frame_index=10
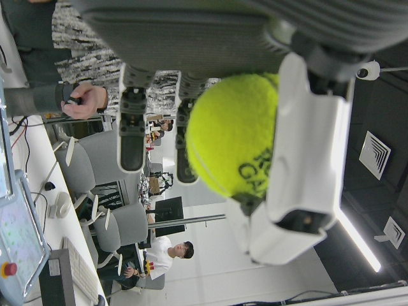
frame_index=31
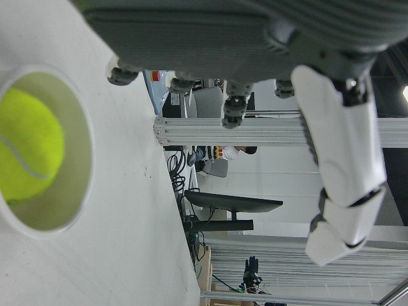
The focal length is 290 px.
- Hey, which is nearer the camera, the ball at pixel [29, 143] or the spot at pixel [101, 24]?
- The spot at pixel [101, 24].
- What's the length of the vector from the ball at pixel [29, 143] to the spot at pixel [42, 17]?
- 13.6 centimetres.
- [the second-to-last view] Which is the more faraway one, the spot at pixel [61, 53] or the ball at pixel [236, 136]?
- The spot at pixel [61, 53].
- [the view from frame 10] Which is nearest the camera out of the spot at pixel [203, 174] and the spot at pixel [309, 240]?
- The spot at pixel [309, 240].
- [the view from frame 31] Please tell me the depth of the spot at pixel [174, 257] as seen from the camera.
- 84.4 centimetres.
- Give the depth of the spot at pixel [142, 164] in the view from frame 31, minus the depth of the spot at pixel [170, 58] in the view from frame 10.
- 47.0 centimetres.
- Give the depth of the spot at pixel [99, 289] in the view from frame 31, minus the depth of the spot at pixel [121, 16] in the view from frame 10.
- 32.3 centimetres.
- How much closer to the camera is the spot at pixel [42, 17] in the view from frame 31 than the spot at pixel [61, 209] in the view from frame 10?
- 86.3 centimetres.
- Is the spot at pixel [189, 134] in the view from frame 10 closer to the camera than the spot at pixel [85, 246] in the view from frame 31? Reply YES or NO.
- YES.
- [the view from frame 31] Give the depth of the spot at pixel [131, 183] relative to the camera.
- 51.0 centimetres.
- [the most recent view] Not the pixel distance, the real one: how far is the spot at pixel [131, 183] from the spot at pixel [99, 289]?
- 17.3 centimetres.
